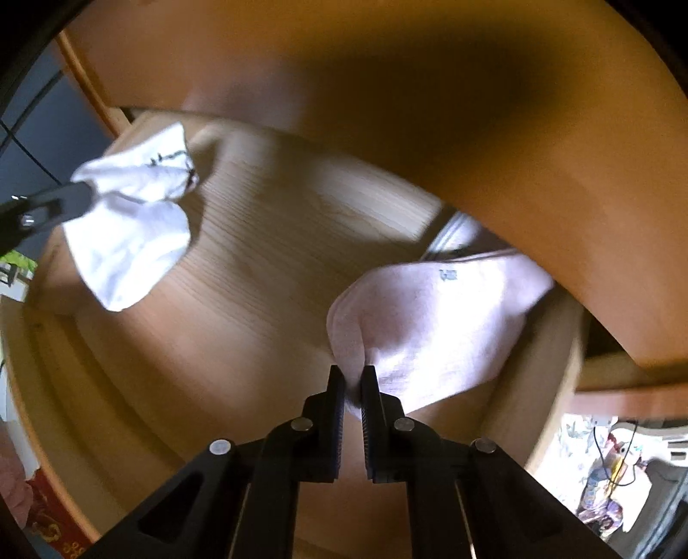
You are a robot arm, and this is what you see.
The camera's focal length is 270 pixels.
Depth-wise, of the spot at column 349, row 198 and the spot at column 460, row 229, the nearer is the spot at column 460, row 229.
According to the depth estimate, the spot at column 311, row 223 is 16.2 cm from the camera.
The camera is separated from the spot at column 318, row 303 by 14.9 cm.
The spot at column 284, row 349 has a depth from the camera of 14.4 cm.
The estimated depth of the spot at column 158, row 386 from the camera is 13.6 cm.
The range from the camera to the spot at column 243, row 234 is 16.1 cm.
